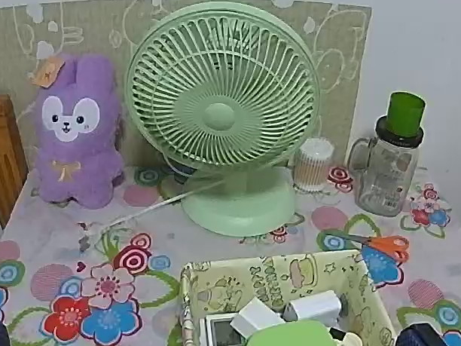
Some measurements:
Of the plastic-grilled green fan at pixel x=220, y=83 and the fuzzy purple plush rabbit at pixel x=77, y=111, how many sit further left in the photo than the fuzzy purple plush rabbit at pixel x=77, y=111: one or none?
None.
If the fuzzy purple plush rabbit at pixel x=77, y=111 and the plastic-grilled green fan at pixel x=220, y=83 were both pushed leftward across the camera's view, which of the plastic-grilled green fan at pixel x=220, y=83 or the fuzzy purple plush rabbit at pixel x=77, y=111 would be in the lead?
The fuzzy purple plush rabbit.
